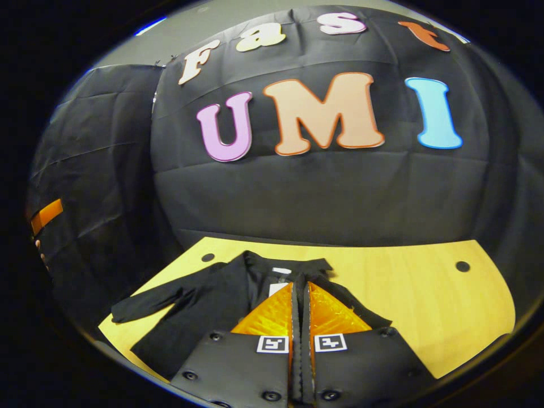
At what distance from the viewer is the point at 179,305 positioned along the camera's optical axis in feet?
1.201

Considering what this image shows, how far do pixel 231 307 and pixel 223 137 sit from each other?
0.674m

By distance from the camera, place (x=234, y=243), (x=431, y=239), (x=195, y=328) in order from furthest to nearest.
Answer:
(x=234, y=243) → (x=431, y=239) → (x=195, y=328)

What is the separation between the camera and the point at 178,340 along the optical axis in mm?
248

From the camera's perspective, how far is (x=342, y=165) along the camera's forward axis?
0.548m

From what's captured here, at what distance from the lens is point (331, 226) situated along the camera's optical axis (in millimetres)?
629

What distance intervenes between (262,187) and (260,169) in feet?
0.246

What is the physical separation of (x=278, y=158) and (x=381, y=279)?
528mm

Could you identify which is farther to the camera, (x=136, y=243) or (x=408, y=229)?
(x=136, y=243)

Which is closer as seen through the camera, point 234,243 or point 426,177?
point 426,177

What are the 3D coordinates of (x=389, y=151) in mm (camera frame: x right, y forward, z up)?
(348, 469, 195)

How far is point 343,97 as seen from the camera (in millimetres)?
463

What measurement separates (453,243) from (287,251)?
1.888 feet

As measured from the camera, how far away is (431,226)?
1.497 ft

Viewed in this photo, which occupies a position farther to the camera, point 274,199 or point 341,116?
point 274,199

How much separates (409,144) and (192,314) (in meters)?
0.800

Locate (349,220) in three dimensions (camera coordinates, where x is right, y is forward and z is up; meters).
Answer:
(0.262, 0.592, -0.060)

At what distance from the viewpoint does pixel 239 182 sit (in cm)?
73.3

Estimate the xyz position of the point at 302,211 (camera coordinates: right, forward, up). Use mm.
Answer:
(110, 658, -27)

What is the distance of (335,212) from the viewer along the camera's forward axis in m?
0.606

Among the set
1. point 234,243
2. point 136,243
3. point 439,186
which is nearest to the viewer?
point 439,186

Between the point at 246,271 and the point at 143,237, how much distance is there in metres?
0.798

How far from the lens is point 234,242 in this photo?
71.9 centimetres
